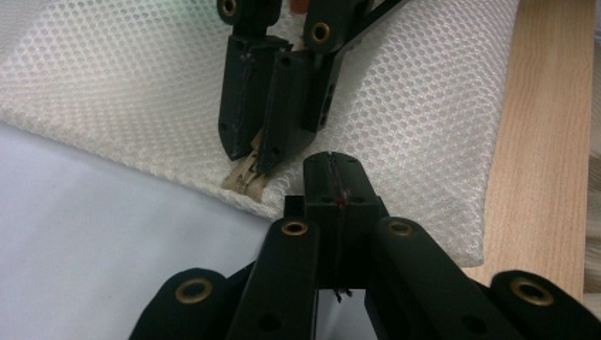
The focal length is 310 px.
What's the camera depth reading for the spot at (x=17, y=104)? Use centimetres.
Roughly 13.5 cm.

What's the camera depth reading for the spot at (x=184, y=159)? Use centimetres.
Roughly 12.2 cm.

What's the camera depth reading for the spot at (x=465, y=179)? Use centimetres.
Roughly 10.1 cm.

